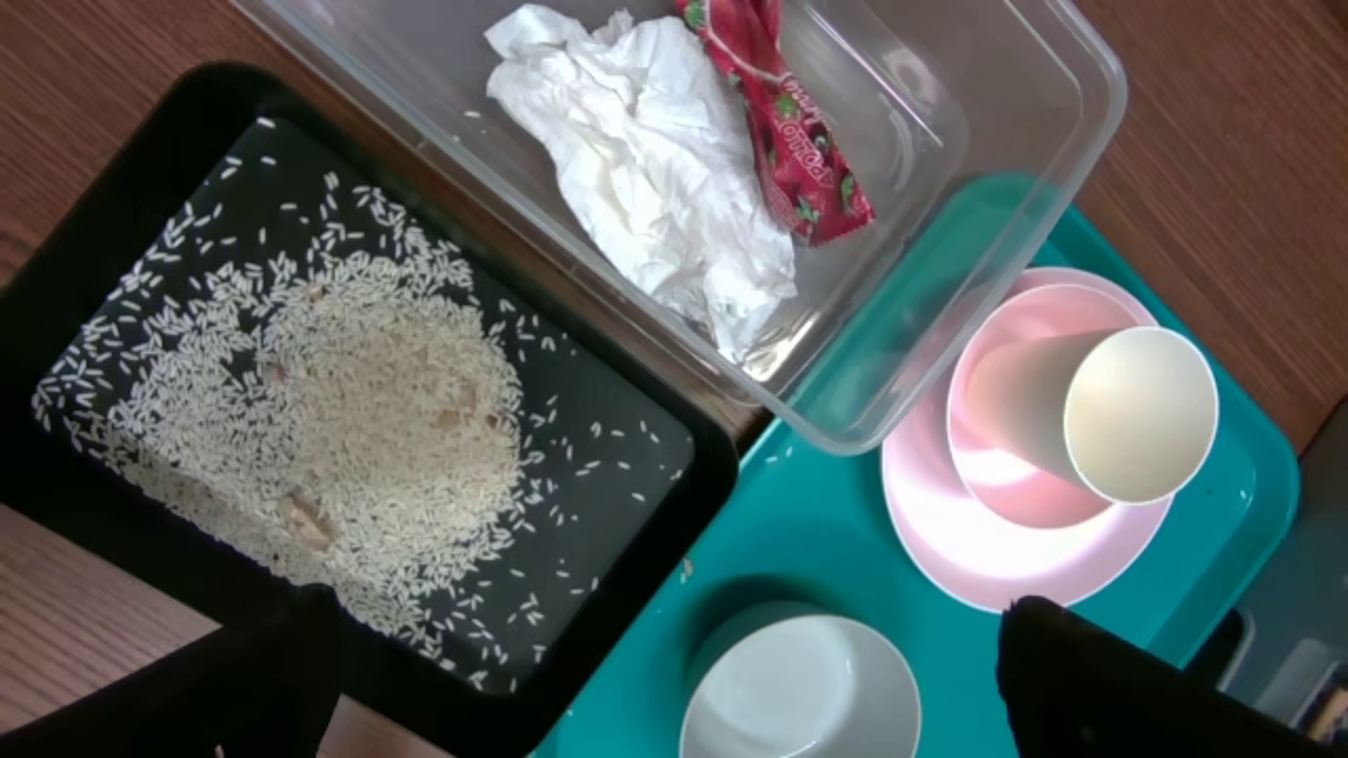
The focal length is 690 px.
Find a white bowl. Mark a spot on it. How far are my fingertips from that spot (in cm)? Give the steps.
Where the fingertips would meet: pixel (669, 623), depth ≈ 9.5 cm
White bowl: pixel (807, 693), depth ≈ 36.5 cm
Ahead = object depth − fingertip depth = 36.5 − 9.5 = 27.0 cm
Right of the fingertips ≈ 7.1 cm
Down from the fingertips ≈ 13.4 cm
Straight-line distance = √(ahead² + right² + down²) = √(27.0² + 7.1² + 13.4²) = 31.0 cm
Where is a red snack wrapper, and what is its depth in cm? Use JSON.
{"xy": [811, 192], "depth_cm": 28.8}
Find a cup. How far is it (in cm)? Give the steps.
Pixel: (1117, 401)
Edges: (1091, 333), (1091, 491)
Size in pixels = 491 − 333 = 158 px
Real size ≈ 6.6 cm
Distance from the camera = focal length × real size / size in pixels = 690 × 6.6 / 158 = 28.8 cm
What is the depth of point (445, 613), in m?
0.327
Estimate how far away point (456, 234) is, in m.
0.307
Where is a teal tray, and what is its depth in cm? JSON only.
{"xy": [797, 544], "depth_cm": 36.0}
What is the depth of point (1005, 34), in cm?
27.0
